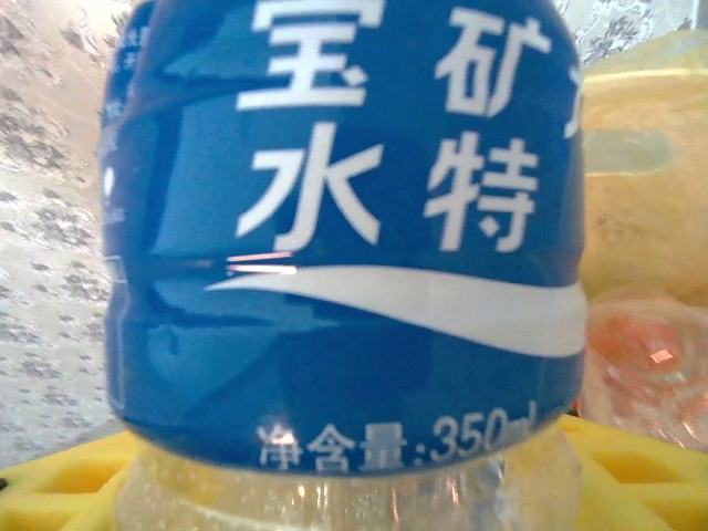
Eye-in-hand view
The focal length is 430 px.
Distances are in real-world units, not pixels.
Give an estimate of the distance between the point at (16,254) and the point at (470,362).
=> 18.1 inches
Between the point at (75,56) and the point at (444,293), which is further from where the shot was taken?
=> the point at (75,56)
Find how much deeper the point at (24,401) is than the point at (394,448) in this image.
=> 20.6 inches
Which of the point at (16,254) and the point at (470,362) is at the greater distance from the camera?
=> the point at (16,254)
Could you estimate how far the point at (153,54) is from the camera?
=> 2.5 inches
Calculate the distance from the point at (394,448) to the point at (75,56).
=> 12.8 inches
